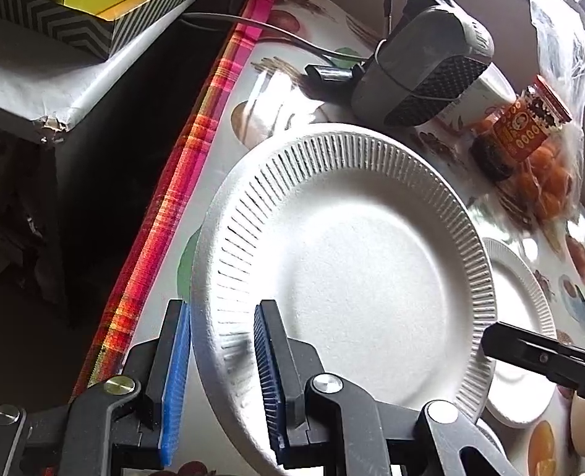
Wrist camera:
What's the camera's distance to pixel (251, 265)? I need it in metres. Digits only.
0.139
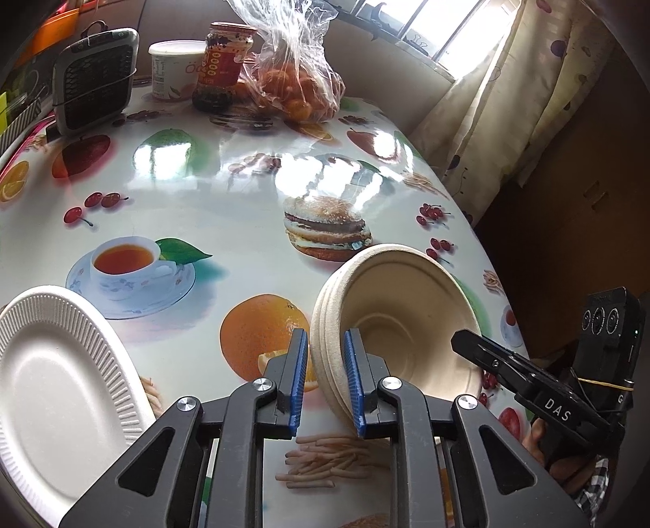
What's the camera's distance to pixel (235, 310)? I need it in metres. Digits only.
0.162
